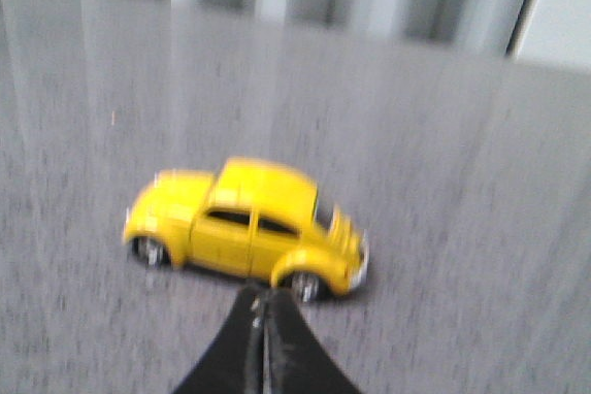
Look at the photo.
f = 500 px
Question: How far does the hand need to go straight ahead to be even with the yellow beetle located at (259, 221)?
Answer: 0.092 m

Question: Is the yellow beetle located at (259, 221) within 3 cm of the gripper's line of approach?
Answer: yes

